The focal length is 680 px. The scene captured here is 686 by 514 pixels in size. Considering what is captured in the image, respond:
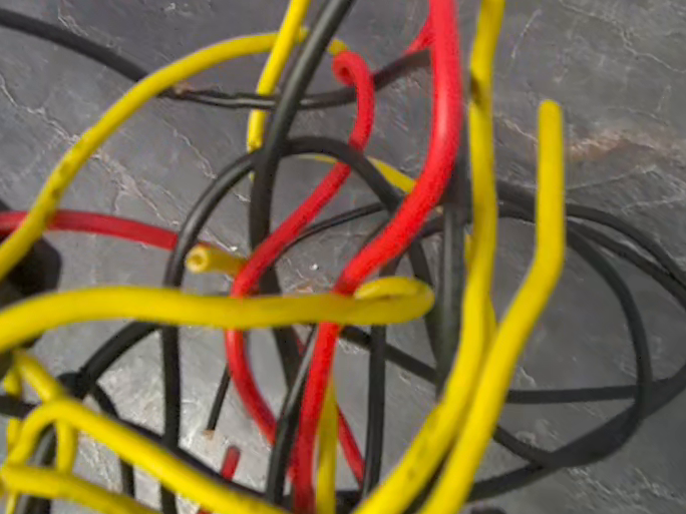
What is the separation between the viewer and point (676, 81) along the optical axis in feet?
0.763

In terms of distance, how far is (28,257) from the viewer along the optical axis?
0.336ft

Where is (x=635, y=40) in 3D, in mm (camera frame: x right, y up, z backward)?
(110, 77, -239)

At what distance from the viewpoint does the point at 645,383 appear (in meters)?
0.215

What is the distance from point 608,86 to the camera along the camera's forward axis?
23.9cm

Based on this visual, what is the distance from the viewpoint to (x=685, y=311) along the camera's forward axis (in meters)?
0.219

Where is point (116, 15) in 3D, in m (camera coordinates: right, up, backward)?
(-0.102, 0.105, -0.306)

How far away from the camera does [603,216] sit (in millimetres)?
229

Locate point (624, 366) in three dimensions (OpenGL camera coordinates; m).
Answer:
(0.093, -0.032, -0.221)

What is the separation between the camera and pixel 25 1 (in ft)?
1.056

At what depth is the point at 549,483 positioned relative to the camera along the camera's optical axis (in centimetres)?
22.2

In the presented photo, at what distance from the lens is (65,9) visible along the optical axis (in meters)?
0.315
